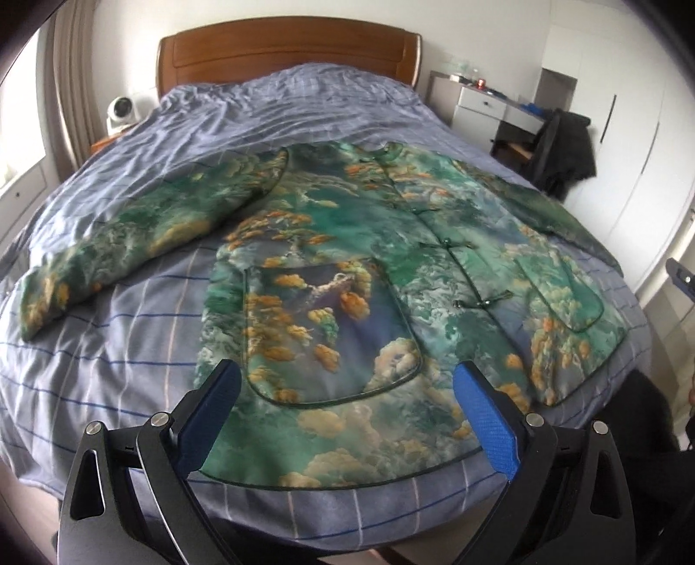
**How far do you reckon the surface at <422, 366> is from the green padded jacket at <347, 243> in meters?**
~0.159 m

